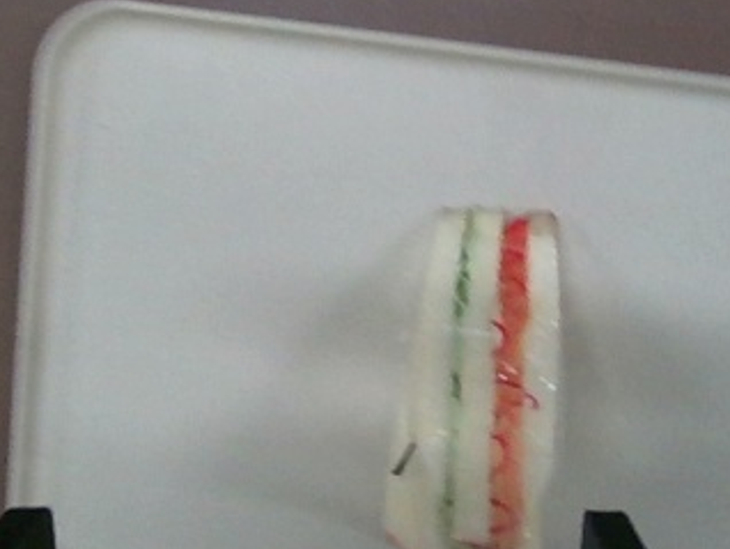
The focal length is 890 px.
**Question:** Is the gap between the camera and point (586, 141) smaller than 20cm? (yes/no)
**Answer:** No

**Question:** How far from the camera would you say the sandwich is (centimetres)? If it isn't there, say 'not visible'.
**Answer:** 32.0cm from the camera.

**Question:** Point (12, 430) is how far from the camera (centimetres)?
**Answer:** The camera is 40.1cm from point (12, 430).

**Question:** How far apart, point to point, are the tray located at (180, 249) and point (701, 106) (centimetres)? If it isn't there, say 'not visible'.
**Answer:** About 22.1cm, straight-line.

